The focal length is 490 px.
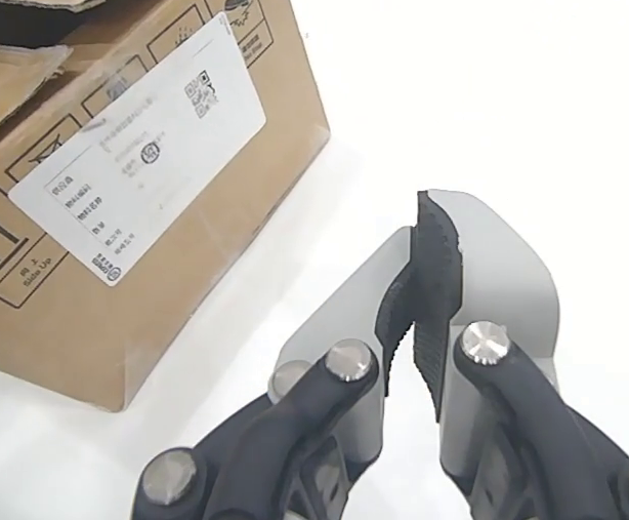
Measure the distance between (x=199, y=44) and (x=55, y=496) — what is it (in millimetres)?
254

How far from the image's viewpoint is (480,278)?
0.318 ft

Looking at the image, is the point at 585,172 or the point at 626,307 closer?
the point at 626,307

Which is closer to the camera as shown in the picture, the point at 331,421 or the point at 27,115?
the point at 331,421

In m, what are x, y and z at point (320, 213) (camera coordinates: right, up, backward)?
(0.001, 0.031, -0.354)

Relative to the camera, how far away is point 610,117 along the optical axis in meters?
0.332

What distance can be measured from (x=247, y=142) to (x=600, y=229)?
0.758ft

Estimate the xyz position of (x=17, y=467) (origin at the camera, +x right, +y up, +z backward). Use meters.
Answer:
(-0.168, -0.118, -0.318)

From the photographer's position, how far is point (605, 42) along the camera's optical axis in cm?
36.9

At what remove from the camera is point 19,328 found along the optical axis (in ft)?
0.789

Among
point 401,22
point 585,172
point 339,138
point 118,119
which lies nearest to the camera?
point 118,119

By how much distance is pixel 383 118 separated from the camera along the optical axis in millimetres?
384

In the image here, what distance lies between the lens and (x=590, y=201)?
0.303m

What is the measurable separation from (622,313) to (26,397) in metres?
0.363

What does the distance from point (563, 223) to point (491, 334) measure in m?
0.255

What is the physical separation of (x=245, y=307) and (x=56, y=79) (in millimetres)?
167

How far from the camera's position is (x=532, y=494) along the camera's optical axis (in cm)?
6.7

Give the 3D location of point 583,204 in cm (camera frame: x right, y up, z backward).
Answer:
(17.6, 3.6, -30.3)

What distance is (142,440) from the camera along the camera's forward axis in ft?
1.007

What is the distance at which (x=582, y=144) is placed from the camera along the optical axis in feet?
1.073

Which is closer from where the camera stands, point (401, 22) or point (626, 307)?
point (626, 307)

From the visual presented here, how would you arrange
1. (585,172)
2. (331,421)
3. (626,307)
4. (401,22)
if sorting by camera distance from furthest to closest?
1. (401,22)
2. (585,172)
3. (626,307)
4. (331,421)

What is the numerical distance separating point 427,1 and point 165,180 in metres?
0.320
